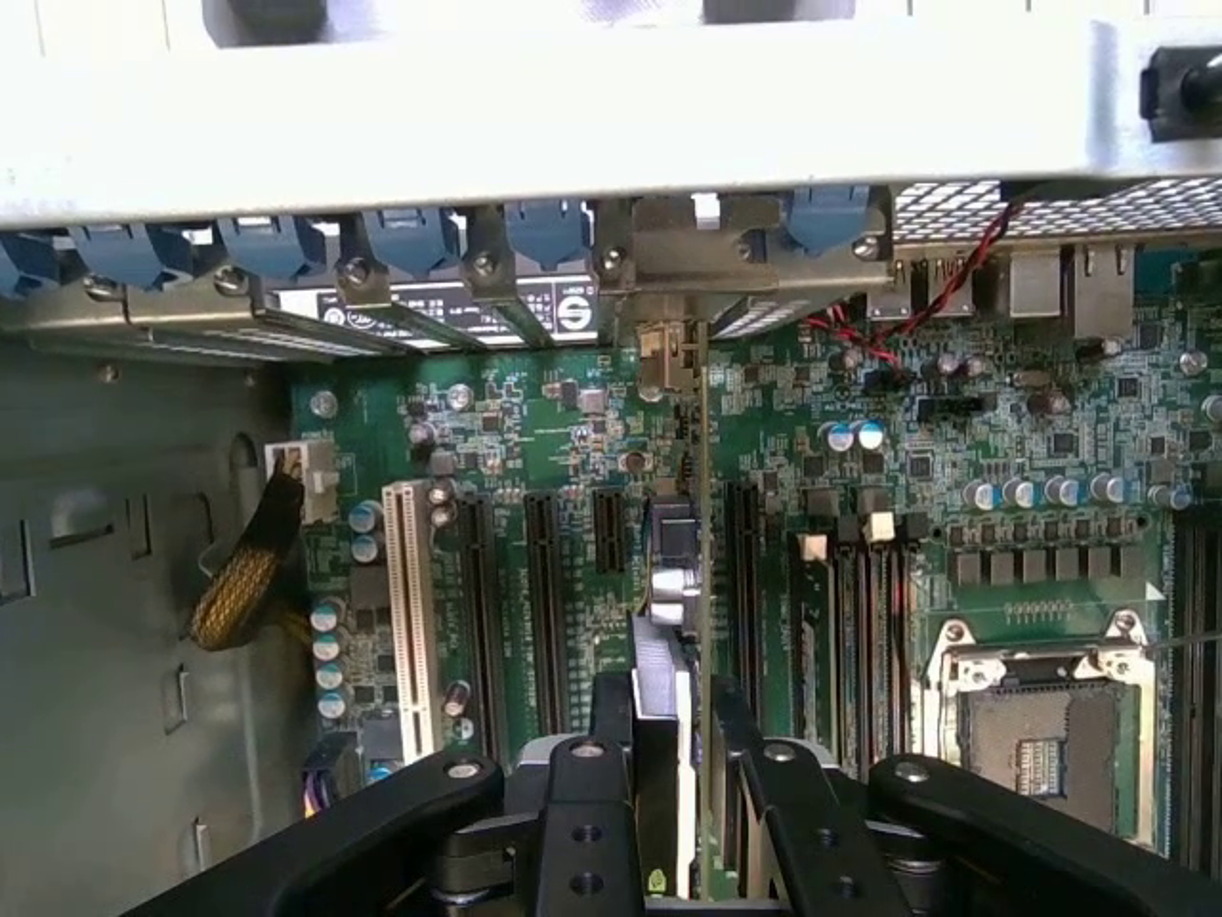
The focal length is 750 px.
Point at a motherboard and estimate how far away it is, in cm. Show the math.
Position in the image: (957, 516)
Edges: (308, 552), (1200, 552)
Span in the image = 1200 - 308 = 892 px
Physical span ≈ 27.9 cm
Distance = focal length · physical span / span in the image = 750 · 27.9 / 892 = 23.5 cm
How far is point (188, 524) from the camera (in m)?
0.184
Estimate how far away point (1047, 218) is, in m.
0.172
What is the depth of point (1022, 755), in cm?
24.0
